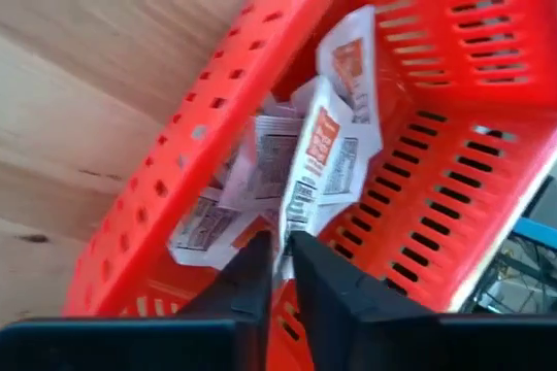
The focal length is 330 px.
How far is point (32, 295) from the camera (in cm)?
10.3
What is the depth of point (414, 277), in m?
0.121
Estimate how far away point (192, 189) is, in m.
0.061
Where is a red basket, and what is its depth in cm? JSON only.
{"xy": [478, 97], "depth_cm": 12.6}
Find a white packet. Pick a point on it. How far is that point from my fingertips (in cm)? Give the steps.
Where the fingertips would meet: at (283, 243), depth ≈ 10.9 cm
White packet: at (255, 183), depth ≈ 11.2 cm
Forward = object depth − fingertip depth = 11.2 − 10.9 = 0.3 cm
Right of the fingertips ≈ -0.9 cm
Down from the fingertips ≈ -1.9 cm
Distance = √(forward² + right² + down²) = √(0.3² + (-0.9)² + (-1.9)²) = 2.1 cm
